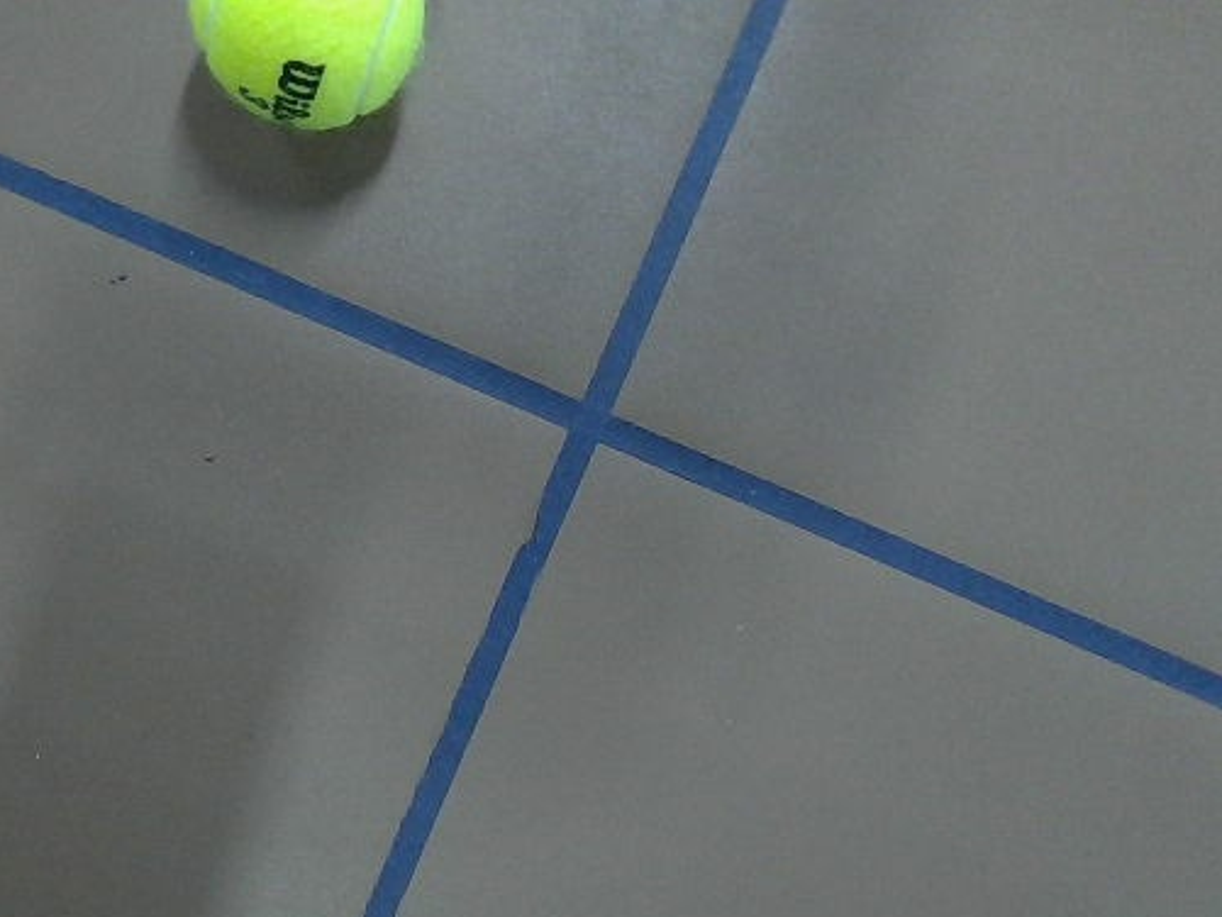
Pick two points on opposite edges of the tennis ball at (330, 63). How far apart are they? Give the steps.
Physical span ≈ 5.9 cm
Edge pixels: (208, 63), (413, 63)
Apparent span = 413 − 208 = 205 px
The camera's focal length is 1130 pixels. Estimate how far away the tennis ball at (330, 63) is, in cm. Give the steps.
Depth = focal length × physical span / apparent span = 1130 × 5.9 / 205 = 32.5 cm
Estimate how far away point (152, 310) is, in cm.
36.7
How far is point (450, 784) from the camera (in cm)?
37.1
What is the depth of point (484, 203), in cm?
36.9
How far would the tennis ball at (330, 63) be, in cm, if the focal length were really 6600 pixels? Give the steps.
Depth = focal length × physical span / apparent span = 6600 × 5.9 / 205 = 190.0 cm
